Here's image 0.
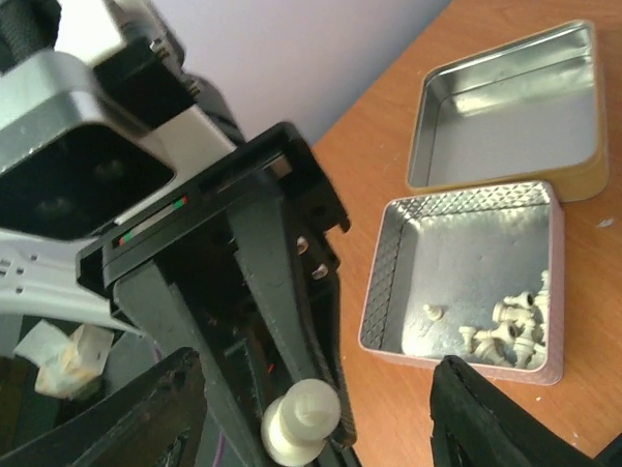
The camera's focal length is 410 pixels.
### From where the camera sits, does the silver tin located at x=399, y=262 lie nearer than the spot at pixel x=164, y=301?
no

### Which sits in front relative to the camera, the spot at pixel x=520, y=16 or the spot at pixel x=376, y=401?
the spot at pixel x=376, y=401

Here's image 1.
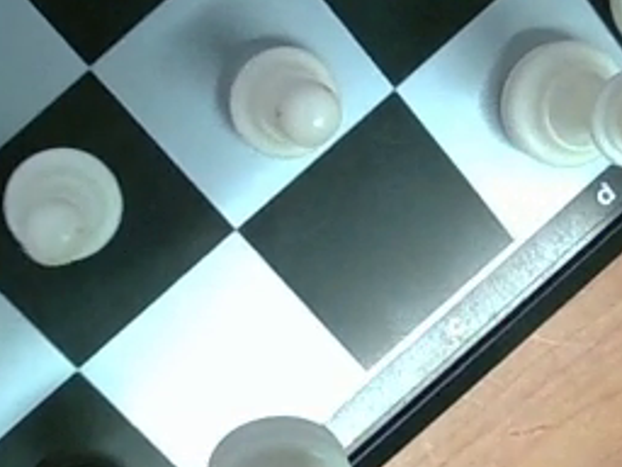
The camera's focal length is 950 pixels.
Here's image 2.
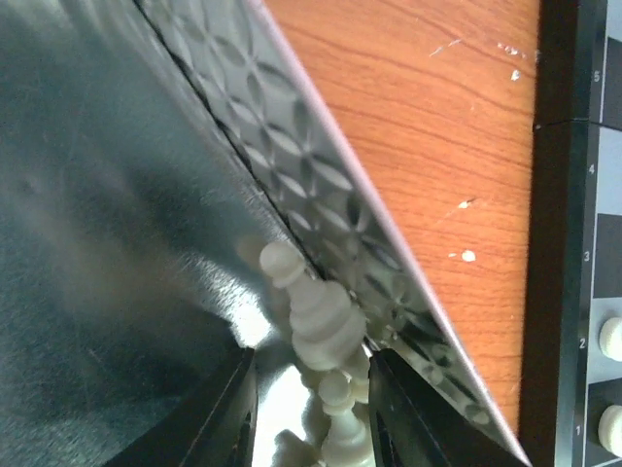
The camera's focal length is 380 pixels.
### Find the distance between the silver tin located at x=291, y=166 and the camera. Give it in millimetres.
73 millimeters

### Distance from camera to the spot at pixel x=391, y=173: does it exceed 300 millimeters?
no

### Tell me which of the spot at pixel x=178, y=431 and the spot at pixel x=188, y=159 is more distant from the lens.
the spot at pixel x=188, y=159

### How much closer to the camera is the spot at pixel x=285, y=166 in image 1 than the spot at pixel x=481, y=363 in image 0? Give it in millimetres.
208 millimeters

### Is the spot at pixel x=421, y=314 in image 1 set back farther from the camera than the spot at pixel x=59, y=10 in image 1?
yes

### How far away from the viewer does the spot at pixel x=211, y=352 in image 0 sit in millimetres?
126 millimeters

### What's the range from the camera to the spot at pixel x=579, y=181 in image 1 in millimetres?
152 millimeters

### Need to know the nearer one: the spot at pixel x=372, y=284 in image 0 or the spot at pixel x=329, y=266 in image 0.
the spot at pixel x=329, y=266 in image 0

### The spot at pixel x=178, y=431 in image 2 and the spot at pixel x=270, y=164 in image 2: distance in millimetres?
53 millimeters

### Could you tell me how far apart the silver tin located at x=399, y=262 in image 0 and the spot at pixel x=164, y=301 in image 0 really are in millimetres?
373 millimeters

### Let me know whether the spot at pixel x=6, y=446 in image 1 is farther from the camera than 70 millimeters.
yes

